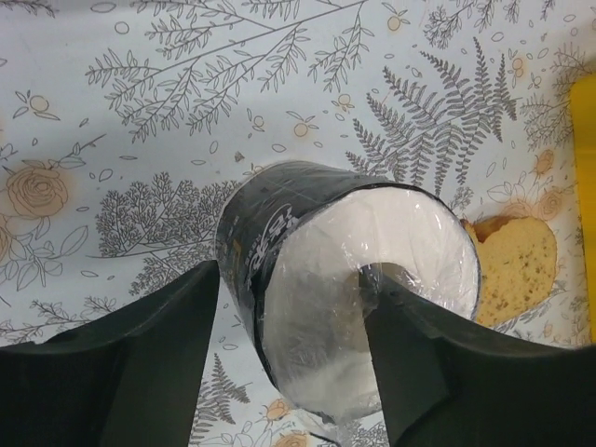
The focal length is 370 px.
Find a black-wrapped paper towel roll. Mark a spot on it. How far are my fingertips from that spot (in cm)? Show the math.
Where the fingertips would meet: pixel (287, 271), depth ≈ 14.9 cm
Black-wrapped paper towel roll: pixel (299, 228), depth ≈ 12.4 cm
Ahead = object depth − fingertip depth = 12.4 − 14.9 = -2.5 cm
Right of the fingertips ≈ 0.4 cm
Down from the fingertips ≈ -1.7 cm
Total distance = √(ahead² + right² + down²) = √((-2.5)² + 0.4² + (-1.7)²) = 3.0 cm
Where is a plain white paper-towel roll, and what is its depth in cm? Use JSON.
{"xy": [400, 227], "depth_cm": 13.4}
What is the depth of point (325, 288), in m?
0.130
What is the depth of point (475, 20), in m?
0.241
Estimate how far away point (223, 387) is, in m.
0.250
